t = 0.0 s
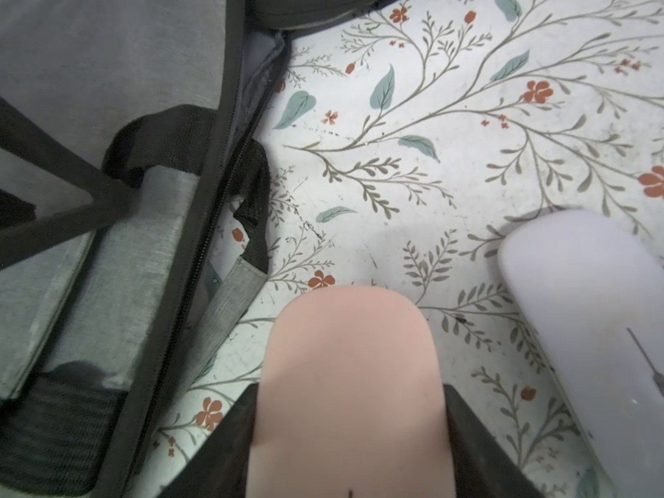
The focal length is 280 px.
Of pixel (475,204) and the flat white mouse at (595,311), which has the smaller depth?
The flat white mouse at (595,311)
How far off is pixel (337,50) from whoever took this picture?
7.7 inches
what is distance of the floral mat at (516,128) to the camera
6.0 inches
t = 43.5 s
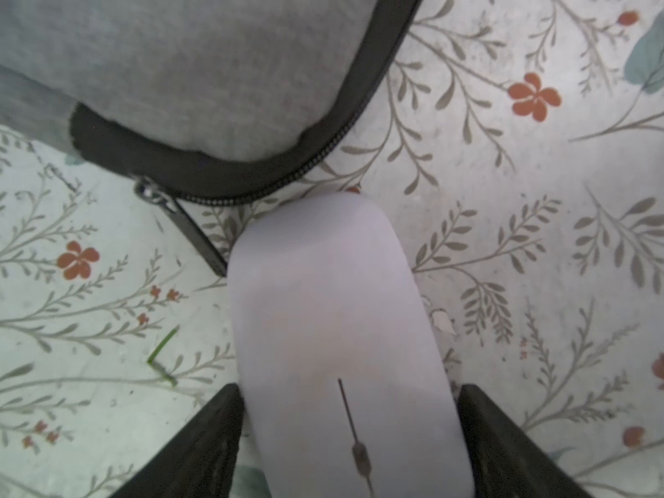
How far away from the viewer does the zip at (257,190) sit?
3.1 inches
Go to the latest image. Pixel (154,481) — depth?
2.5 inches
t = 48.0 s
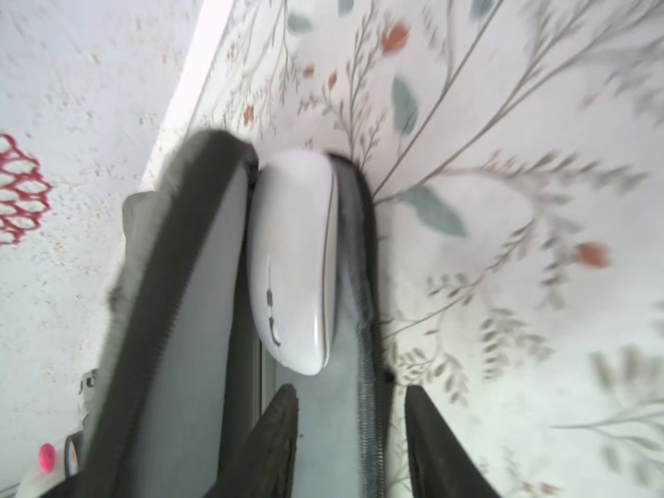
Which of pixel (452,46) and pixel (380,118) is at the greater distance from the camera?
Pixel (380,118)
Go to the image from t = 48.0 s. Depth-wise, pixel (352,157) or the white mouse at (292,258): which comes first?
The white mouse at (292,258)
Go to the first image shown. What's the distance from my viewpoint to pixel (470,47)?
6.8 inches
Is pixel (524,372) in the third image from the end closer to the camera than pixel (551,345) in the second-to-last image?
No
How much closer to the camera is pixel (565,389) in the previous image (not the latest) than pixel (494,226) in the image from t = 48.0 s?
0.9 inches
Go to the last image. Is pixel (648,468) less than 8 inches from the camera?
Yes
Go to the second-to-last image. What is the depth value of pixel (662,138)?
3.8 inches
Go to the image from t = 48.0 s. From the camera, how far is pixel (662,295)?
3.4 inches
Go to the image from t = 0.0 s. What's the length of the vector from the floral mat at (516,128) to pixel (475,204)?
2.0 inches
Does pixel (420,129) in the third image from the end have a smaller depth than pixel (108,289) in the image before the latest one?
No
